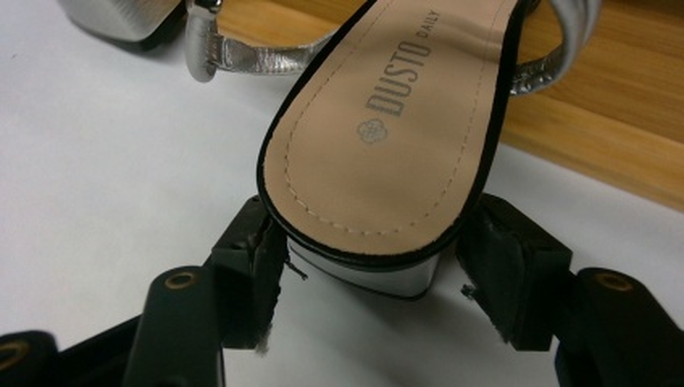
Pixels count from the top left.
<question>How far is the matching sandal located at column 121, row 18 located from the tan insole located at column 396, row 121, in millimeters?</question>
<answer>134</answer>
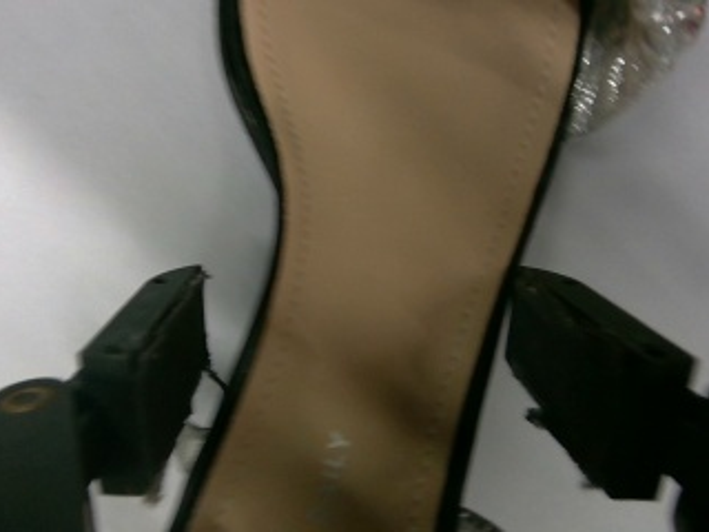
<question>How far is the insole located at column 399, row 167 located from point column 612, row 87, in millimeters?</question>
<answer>49</answer>
